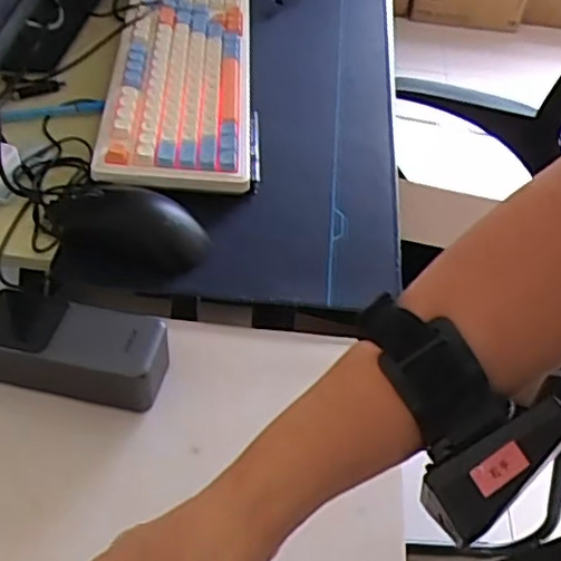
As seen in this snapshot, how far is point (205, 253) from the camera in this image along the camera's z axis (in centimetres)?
61.7

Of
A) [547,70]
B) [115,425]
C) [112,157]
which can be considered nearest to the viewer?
[115,425]

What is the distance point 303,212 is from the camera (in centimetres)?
68.6

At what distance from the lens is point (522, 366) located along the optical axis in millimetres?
299

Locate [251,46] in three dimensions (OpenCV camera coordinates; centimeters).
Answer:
(-3.4, -27.6, 82.7)

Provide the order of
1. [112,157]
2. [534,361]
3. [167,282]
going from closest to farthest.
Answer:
1. [534,361]
2. [167,282]
3. [112,157]

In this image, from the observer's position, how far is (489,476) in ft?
0.936

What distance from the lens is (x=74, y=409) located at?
52.4 centimetres

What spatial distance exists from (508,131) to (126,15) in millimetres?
614

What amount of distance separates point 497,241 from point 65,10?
734mm

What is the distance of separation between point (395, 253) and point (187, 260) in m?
0.183

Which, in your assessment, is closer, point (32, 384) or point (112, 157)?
point (32, 384)

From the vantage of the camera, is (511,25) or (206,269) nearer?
(206,269)

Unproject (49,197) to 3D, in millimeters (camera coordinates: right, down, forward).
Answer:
(-205, -73, 633)

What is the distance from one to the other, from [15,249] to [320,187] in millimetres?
292

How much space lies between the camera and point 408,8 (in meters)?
2.503

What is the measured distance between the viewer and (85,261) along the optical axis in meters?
0.591

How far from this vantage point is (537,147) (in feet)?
3.652

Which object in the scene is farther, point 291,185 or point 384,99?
point 384,99

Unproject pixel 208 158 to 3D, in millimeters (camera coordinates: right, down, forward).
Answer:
(-68, -114, 664)

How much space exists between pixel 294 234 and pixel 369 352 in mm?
365

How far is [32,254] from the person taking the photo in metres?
0.608

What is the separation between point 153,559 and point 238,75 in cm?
60.1
